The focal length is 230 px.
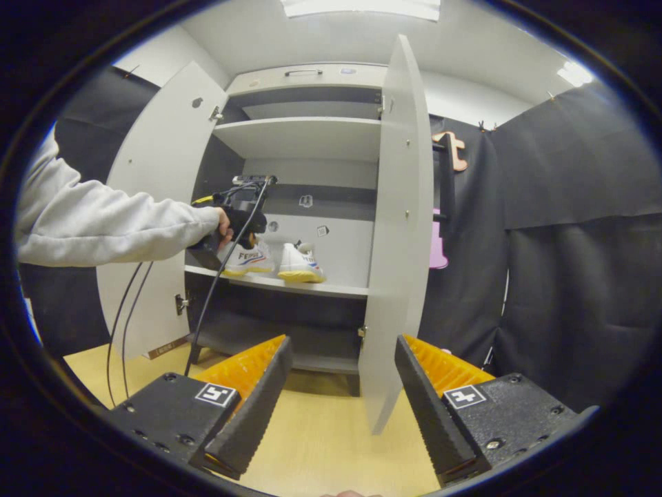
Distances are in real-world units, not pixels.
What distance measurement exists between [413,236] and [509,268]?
3.600 ft

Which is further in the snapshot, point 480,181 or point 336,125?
point 480,181

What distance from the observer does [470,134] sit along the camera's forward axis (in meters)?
0.929

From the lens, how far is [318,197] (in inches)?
30.85

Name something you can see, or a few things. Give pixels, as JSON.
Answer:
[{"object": "floor", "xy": [327, 441]}, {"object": "sleeve", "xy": [99, 224]}]

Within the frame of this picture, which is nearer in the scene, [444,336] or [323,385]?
[323,385]

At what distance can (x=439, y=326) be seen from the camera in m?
0.963

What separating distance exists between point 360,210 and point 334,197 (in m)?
0.109

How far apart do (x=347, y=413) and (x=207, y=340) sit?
15.34 inches

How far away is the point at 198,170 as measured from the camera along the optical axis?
1.586 ft

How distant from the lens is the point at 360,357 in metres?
0.422

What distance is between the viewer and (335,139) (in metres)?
0.583

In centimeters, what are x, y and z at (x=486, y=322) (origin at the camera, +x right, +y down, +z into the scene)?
(83.8, 44.9, 91.4)

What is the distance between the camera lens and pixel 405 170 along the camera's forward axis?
0.790 ft

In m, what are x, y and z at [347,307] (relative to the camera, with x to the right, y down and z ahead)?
(0.053, 0.213, 0.677)

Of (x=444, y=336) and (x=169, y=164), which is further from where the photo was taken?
(x=444, y=336)

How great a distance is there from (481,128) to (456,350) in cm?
148.9

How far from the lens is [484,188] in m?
0.920
